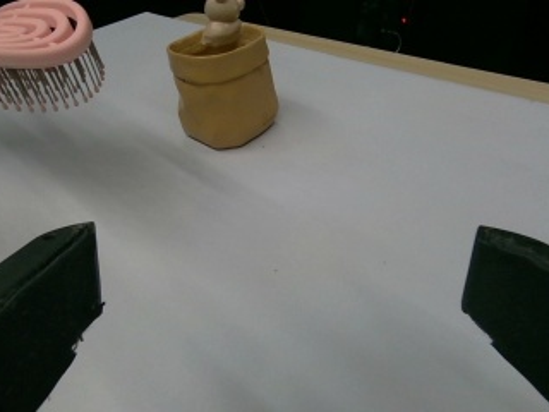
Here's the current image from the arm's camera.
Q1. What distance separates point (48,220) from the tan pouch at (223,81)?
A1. 158 millimeters

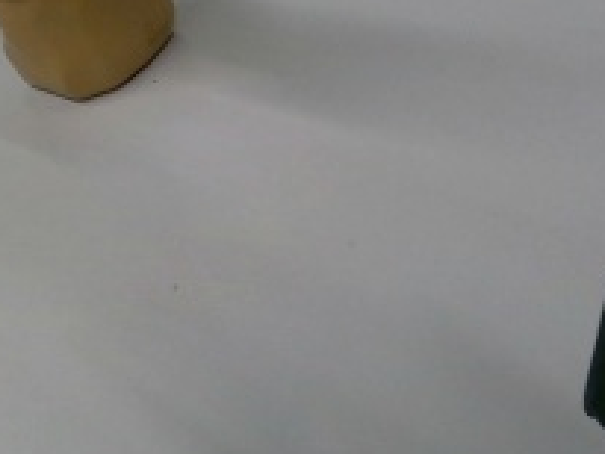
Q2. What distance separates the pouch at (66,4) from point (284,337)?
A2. 173 millimeters

